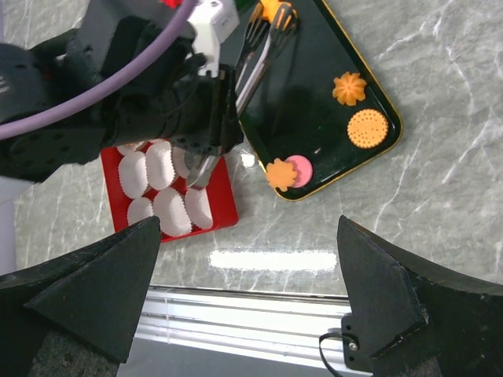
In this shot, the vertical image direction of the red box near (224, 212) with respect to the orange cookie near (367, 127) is down.
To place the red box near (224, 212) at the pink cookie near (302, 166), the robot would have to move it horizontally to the right in the image.
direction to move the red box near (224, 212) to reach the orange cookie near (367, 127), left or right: right
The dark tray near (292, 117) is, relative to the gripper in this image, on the right.
